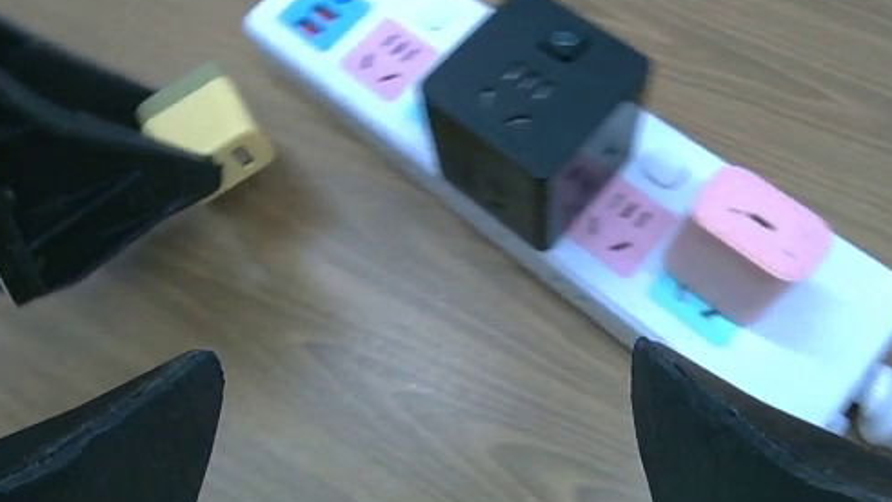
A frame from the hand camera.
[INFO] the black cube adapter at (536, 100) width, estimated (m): 0.072
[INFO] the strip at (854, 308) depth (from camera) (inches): 10.1
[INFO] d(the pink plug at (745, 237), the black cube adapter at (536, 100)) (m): 0.079
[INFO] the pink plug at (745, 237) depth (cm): 22.6
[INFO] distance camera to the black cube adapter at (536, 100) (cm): 23.3
